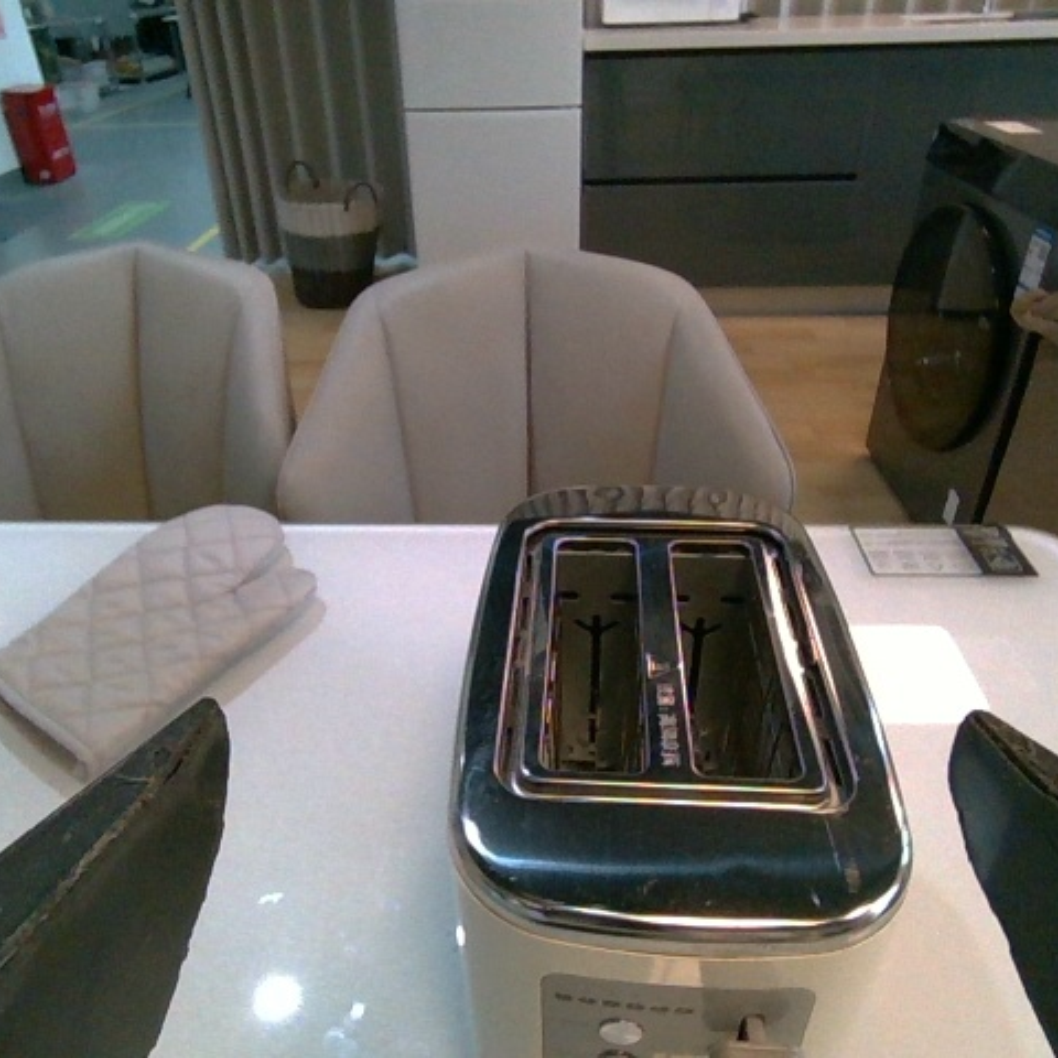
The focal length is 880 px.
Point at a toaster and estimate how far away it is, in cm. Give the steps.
Pixel: (679, 843)
Edges: (455, 772), (891, 772)
Size in pixels = 891 - 455 = 436 px
Physical size ≈ 14.5 cm
Distance from the camera = focal length * physical size / size in pixels = 880 * 14.5 / 436 = 29.3 cm
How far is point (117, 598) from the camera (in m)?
0.648
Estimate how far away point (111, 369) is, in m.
0.979
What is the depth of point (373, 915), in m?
0.468
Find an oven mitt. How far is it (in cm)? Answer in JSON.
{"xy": [210, 585], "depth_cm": 66.6}
